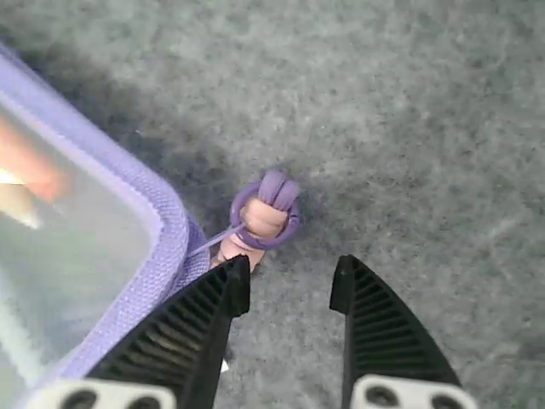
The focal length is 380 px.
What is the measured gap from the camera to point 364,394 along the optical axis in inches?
2.94

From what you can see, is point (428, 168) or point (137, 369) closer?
point (137, 369)

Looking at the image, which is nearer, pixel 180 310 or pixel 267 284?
pixel 180 310

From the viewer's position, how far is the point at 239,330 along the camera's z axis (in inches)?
5.87

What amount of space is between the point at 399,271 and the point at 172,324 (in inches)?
3.34

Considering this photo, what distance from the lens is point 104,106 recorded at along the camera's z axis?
14.9cm

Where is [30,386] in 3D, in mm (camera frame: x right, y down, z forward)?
(-103, 74, 156)

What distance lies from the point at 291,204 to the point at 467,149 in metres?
0.066

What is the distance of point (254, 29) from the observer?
143 millimetres

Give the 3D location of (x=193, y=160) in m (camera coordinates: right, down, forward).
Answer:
(-0.033, -0.017, 0.147)

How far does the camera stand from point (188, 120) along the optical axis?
147mm

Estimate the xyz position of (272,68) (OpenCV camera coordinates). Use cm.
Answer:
(-0.3, -5.1, 14.3)

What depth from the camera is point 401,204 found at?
5.57 inches

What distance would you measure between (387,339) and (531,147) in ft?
0.309

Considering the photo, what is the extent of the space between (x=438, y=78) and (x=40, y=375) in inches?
7.59

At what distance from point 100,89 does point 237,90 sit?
0.176 ft

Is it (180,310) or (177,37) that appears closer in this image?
(180,310)

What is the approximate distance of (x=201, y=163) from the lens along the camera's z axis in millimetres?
147

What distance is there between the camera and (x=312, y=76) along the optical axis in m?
0.142

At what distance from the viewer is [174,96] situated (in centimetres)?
14.7

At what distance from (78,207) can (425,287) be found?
0.444 ft
